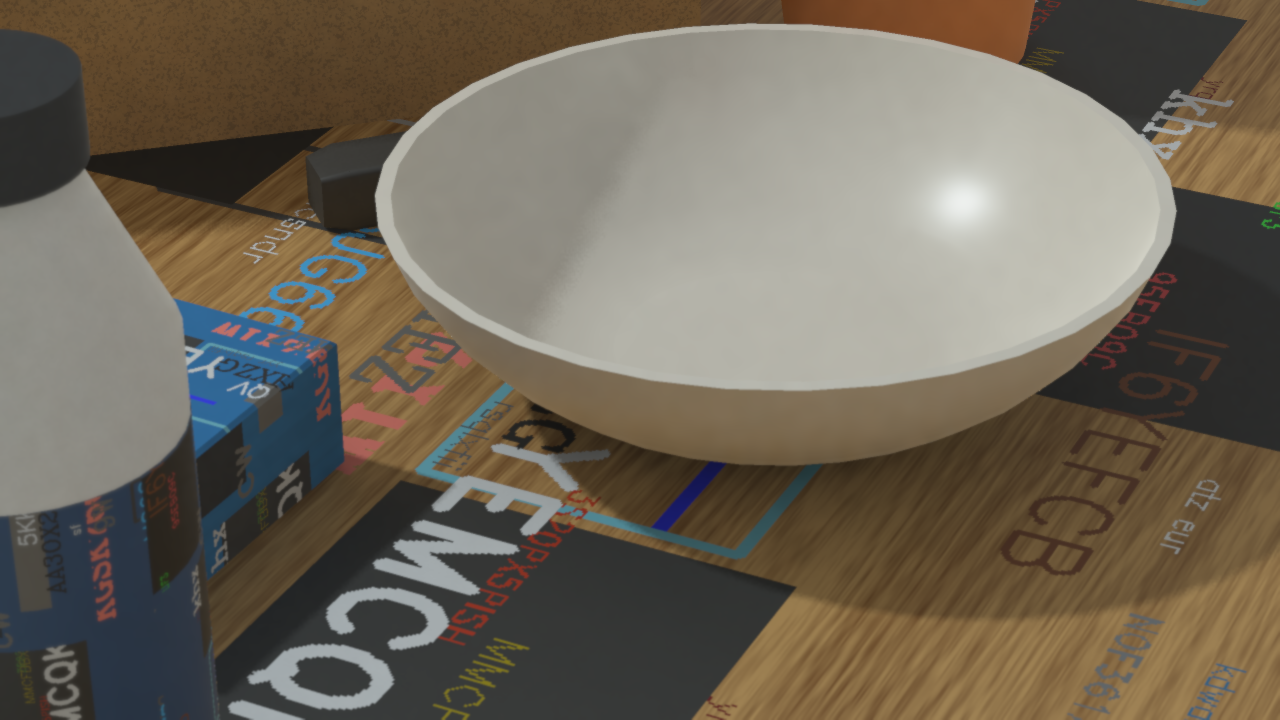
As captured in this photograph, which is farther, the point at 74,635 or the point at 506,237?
the point at 506,237

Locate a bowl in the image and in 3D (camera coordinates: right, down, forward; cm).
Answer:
[774, 236], at (2.8, -2.6, 65.7)

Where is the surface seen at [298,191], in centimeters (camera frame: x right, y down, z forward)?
(-7.5, -3.7, 68.8)

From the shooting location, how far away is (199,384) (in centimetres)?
56.4

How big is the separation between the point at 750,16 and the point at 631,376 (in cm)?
24.5

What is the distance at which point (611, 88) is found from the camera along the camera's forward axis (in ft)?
2.166

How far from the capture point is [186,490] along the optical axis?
1.478 feet

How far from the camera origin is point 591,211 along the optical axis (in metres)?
0.651

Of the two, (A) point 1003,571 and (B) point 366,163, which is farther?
(B) point 366,163

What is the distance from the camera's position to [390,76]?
0.714 meters

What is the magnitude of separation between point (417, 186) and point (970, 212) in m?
0.116

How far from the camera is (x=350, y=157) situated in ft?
2.199

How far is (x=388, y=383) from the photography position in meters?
0.617

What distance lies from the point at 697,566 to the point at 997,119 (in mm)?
140

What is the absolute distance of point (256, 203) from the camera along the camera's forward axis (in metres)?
0.684

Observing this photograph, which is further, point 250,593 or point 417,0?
point 417,0

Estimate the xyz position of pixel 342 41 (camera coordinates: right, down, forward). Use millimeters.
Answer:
(-67, -72, 707)

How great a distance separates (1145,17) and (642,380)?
27.1 cm
